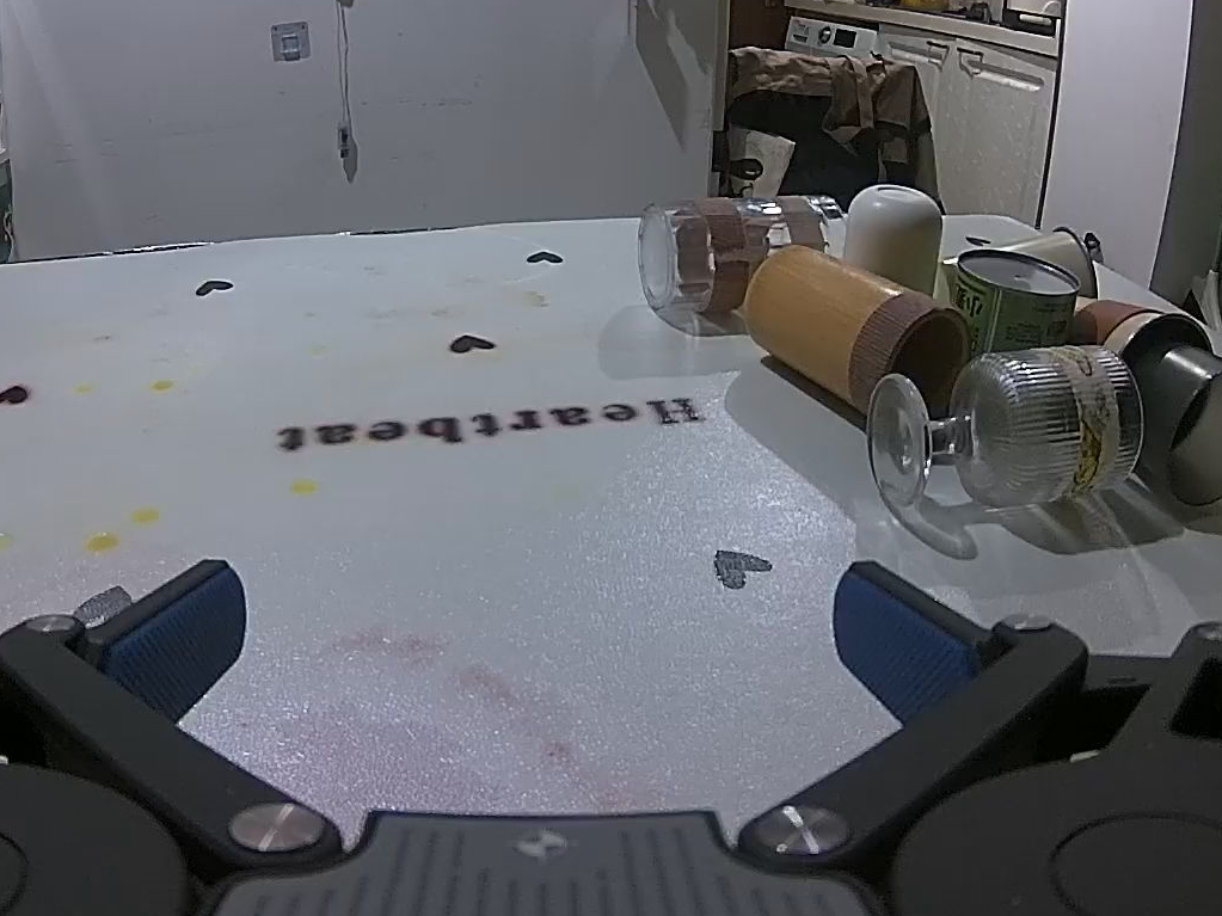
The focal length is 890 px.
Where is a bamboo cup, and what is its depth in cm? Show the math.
Pixel: (853, 333)
Endpoints: (827, 396), (876, 276)
Size in pixels = √((876 - 827)² + (396 - 276)²) = 130 px
Actual size ≈ 6.6 cm
Distance from the camera = focal length × actual size / size in pixels = 890 × 6.6 / 130 = 45.2 cm
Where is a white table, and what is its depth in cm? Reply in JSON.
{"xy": [423, 483], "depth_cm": 38.8}
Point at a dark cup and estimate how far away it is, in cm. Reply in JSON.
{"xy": [1205, 429], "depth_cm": 33.1}
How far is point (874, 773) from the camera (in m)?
0.07
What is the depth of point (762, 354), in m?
0.51
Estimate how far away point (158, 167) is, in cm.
120.4
